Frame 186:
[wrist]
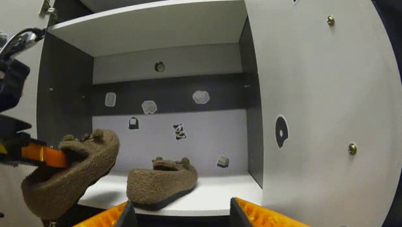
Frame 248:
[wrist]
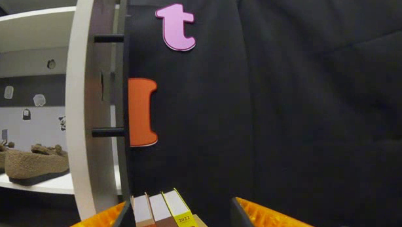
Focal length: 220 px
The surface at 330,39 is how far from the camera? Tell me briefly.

The depth at the surface at 330,39 is 67.0 cm.

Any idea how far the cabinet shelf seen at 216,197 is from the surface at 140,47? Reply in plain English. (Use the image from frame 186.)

Straight-line distance, the cabinet shelf seen at 216,197 to the surface at 140,47: 53.7 cm.

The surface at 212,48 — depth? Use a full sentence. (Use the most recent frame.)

Measured from the camera, the surface at 212,48 is 97.0 cm away.

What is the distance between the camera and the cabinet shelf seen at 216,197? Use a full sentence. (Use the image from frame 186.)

From the lens, the cabinet shelf seen at 216,197 is about 41.2 cm away.

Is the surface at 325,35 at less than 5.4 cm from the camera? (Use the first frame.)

No

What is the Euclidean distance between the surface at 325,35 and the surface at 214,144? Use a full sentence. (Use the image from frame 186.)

The segment joining the surface at 325,35 and the surface at 214,144 has a length of 52.1 cm.

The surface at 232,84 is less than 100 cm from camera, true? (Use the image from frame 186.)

Yes

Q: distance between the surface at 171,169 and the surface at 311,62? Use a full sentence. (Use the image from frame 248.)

The straight-line distance between the surface at 171,169 and the surface at 311,62 is 78.6 cm.

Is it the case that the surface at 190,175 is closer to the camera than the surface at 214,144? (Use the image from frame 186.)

Yes

